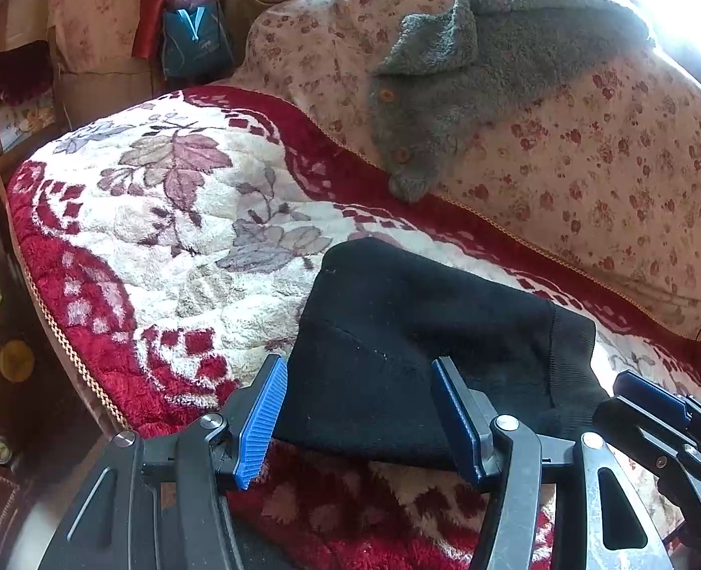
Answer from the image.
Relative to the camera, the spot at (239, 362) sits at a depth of 22 cm.
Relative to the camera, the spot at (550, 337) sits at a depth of 19 cm.
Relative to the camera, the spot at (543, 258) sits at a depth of 43 cm.
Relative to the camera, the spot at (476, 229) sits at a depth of 45 cm.
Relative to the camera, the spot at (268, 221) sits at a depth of 40 cm.
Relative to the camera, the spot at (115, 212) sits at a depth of 26 cm.
